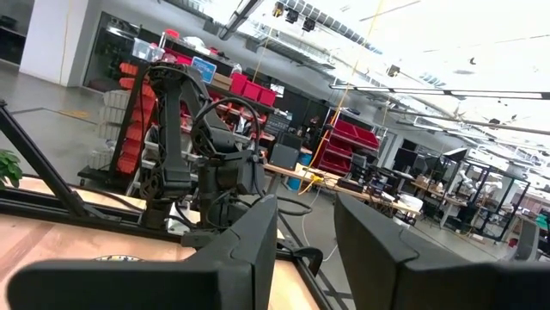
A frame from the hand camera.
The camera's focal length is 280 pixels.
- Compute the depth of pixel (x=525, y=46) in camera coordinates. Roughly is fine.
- Pixel (x=525, y=46) sits about 3.6 meters away.
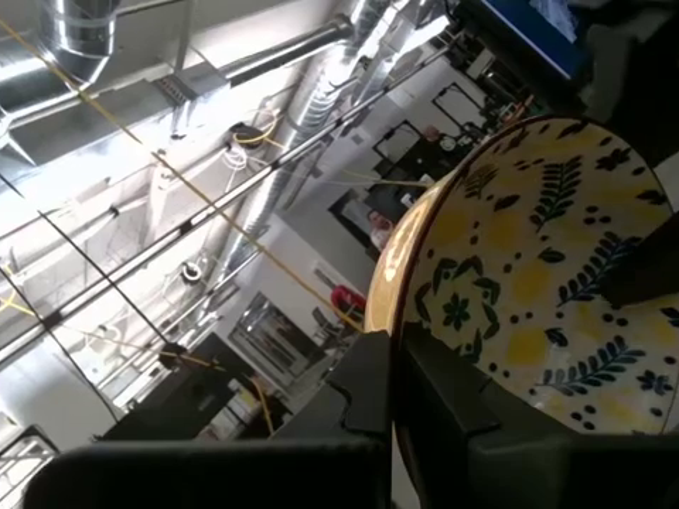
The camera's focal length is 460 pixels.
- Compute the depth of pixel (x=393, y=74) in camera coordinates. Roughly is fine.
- Pixel (x=393, y=74) sits about 4.9 meters away.
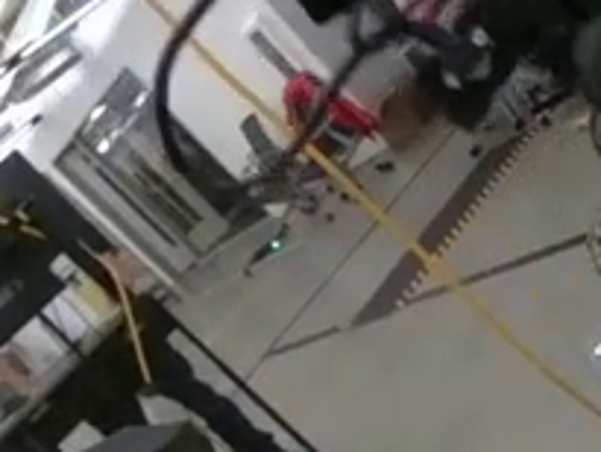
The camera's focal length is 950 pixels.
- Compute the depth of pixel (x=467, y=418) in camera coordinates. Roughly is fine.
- Pixel (x=467, y=418) sits about 2.9 meters away.
